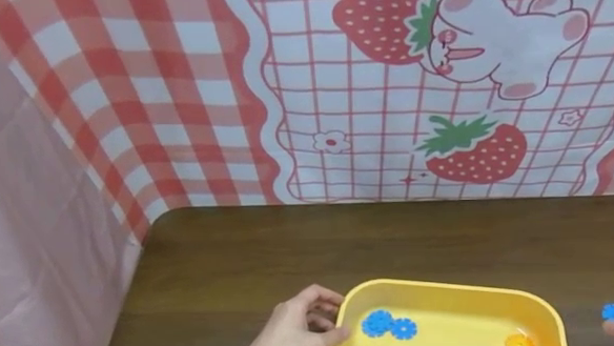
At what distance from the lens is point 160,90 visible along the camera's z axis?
630mm

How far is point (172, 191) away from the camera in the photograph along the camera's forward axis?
0.781m

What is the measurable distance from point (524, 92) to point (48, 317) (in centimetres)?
57.0

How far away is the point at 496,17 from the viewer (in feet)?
1.632

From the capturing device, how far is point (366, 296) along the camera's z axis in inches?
23.41

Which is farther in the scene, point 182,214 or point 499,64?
point 182,214

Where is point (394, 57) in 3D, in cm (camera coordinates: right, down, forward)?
(9.3, -13.3, 55.1)

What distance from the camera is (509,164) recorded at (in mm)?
677

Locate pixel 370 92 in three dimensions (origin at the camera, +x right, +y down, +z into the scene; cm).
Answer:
(7.4, -10.0, 59.1)

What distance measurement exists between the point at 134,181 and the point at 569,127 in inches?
22.70

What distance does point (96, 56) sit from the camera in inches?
23.38

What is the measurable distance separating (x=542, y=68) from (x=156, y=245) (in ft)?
1.823

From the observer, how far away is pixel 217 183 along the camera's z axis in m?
0.767

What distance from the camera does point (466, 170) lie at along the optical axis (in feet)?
2.264

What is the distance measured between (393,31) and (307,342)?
0.354 meters

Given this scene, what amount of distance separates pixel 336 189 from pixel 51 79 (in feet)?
1.254

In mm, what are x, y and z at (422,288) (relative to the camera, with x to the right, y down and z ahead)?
(142, 157, 605)

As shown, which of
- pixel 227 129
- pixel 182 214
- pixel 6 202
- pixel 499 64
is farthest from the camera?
pixel 182 214

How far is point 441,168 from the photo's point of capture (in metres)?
0.690

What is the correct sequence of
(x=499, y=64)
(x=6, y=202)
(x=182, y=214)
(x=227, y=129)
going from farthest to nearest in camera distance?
(x=182, y=214)
(x=227, y=129)
(x=499, y=64)
(x=6, y=202)

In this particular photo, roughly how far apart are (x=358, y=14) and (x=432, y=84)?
121 millimetres

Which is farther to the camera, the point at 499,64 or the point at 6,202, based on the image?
the point at 499,64
